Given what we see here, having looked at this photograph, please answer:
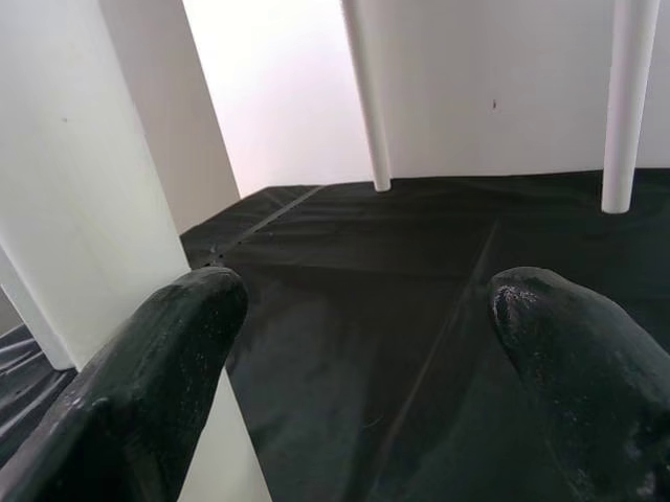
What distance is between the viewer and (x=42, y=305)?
76 millimetres

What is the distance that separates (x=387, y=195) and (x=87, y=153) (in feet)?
1.964

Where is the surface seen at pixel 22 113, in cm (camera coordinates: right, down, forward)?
(-5.5, -2.3, 7.5)

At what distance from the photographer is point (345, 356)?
1.058 ft

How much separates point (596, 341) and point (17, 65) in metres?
0.107

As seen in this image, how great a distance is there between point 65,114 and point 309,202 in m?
0.659

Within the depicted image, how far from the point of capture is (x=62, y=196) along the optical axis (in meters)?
0.078

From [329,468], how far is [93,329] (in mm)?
190

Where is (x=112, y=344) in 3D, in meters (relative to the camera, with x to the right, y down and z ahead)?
(-0.035, 0.016, 0.066)

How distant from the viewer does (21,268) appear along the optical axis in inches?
2.93

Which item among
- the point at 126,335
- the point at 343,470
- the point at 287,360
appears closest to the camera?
the point at 126,335

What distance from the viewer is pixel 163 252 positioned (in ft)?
0.311

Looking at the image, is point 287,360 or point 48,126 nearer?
point 48,126

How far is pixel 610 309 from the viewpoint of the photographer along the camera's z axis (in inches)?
2.82

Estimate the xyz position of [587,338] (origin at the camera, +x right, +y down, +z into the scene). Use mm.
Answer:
(41, 15, 68)

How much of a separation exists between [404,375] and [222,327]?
0.232m

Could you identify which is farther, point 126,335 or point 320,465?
point 320,465

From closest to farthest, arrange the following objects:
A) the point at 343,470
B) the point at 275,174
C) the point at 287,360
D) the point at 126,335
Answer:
1. the point at 126,335
2. the point at 343,470
3. the point at 287,360
4. the point at 275,174

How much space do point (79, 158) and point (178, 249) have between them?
3.0cm

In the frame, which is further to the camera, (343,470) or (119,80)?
(343,470)

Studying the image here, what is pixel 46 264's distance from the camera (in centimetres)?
7.7

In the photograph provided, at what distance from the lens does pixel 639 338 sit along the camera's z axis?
0.214 feet

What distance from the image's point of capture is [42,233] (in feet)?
0.251
